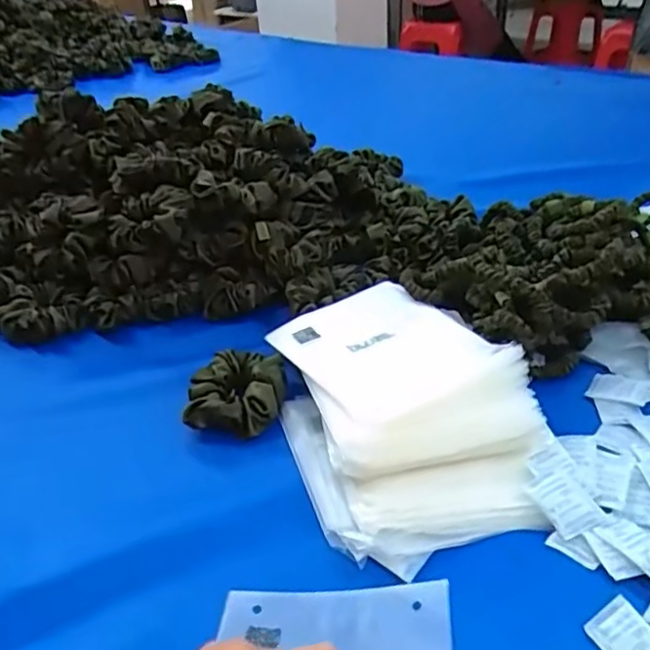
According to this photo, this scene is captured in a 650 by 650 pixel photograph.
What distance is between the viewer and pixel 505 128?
4.760 feet

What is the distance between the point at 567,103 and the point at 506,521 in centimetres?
127.5

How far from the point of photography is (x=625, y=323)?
572 mm

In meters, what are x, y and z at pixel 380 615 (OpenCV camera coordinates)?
(0.032, 0.169, 0.366)

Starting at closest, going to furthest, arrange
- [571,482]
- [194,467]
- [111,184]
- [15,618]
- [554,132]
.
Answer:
[15,618]
[571,482]
[194,467]
[111,184]
[554,132]

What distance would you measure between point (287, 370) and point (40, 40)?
1.492 meters

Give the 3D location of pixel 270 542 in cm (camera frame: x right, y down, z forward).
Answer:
(-3.7, 14.7, 42.5)

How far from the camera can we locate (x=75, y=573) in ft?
1.366

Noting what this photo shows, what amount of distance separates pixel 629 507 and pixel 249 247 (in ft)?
1.395

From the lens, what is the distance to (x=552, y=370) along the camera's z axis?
0.552 metres

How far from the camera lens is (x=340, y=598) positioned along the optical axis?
381mm

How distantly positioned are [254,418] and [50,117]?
495 millimetres

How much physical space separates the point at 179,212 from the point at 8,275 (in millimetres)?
216

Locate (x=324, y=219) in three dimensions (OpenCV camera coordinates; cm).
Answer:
(-0.1, -12.5, 73.9)

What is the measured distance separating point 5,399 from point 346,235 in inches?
15.83

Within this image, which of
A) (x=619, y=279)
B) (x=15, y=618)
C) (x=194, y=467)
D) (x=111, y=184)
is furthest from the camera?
(x=111, y=184)

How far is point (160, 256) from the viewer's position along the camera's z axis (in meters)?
0.648

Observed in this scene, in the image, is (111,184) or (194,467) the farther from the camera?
(111,184)

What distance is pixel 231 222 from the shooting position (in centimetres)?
65.3

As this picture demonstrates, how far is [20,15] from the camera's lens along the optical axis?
1.651m

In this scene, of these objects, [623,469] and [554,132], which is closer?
[623,469]

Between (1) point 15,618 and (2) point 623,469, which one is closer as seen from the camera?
(1) point 15,618

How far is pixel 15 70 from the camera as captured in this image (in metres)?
1.548
